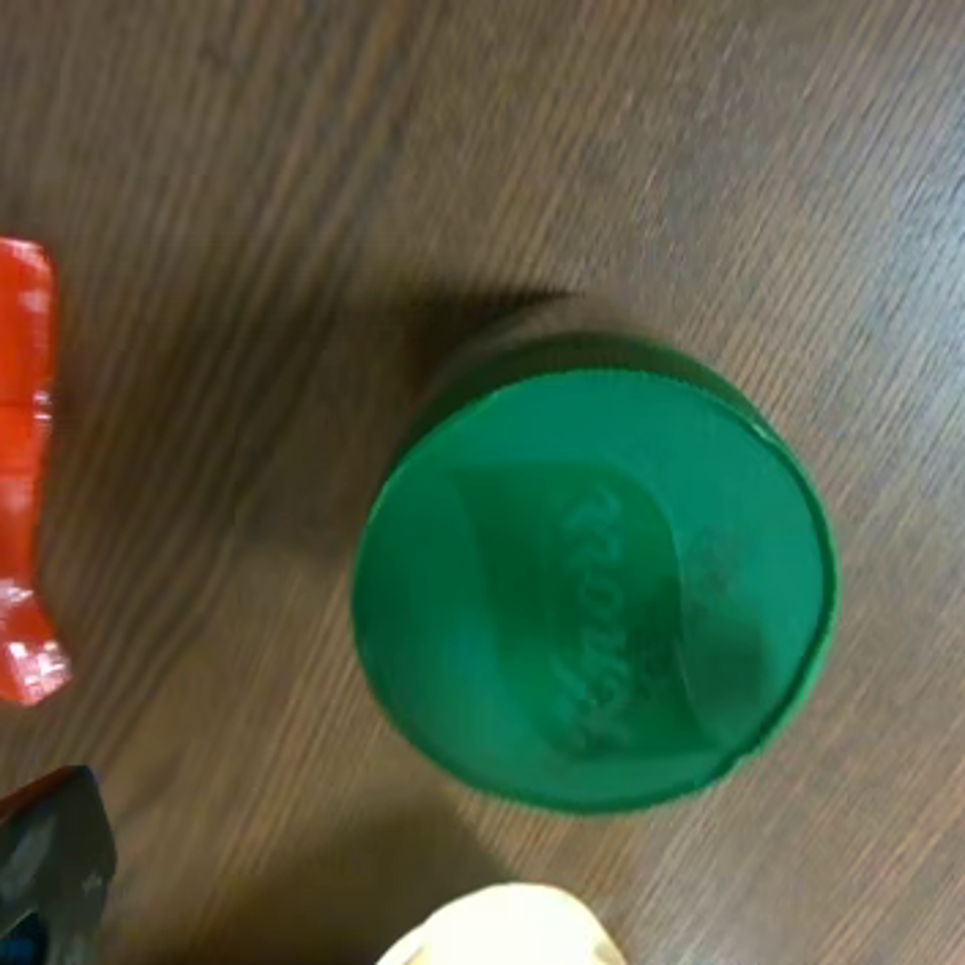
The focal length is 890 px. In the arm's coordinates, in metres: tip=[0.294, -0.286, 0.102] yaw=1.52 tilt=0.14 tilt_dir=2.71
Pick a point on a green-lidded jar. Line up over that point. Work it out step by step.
Green-lidded jar: pixel (597, 569)
Spot straight below the gripper: (566, 682)
Offset right in the picture ≈ 0.004 m
Offset up in the picture ≈ 0.017 m
Picture right, in the arm's axes = (cos(yaw), sin(yaw)) = (cos(1.52), sin(1.52)) = (0.051, 0.999)
Picture up, in the arm's axes = (-sin(yaw), cos(yaw)) = (-0.999, 0.051)
Move = offset right × picture right + offset up × picture up = 0.004 × (0.051, 0.999) + 0.017 × (-0.999, 0.051) = (-0.017, 0.005) m
Goal = tip + move = (0.294, -0.286) + (-0.017, 0.005) = (0.277, -0.281) m
Length of the move = √((-0.017)² + 0.005²) = 0.018 m
Lined up already (within 0.02 m)? 0.018 < 0.02, so yes
